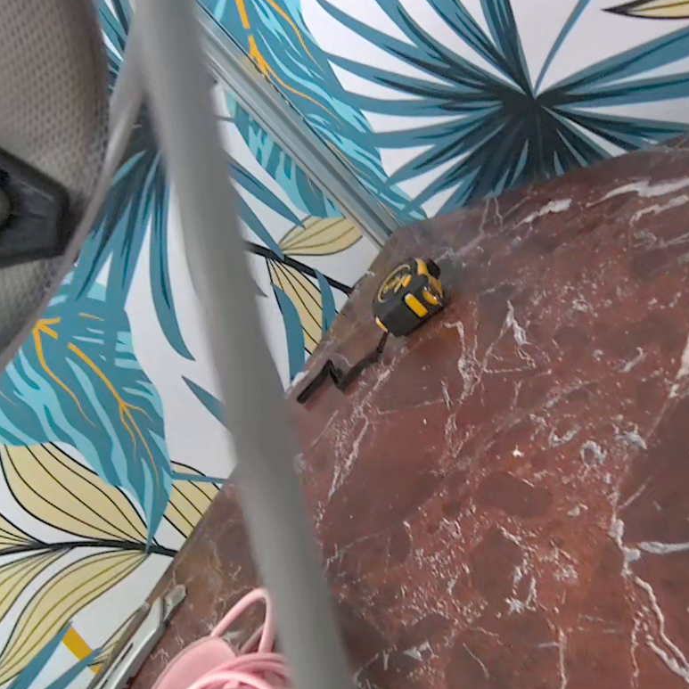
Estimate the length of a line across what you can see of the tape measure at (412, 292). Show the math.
Actual size: about 6.4 cm
Endpoints: (376, 319), (440, 273)
Apparent size = sqrt((440 - 376)^2 + (319 - 273)^2) = 79 px
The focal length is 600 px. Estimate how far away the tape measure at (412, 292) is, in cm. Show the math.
Distance = focal length * actual size / apparent size = 600 * 6.4 / 79 = 48.6 cm
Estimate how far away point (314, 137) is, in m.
0.724
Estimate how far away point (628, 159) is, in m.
0.426
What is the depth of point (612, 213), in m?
0.403
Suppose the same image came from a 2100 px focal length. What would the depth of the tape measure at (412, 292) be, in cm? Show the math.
Distance = focal length * actual size / apparent size = 2100 * 6.4 / 79 = 170.1 cm
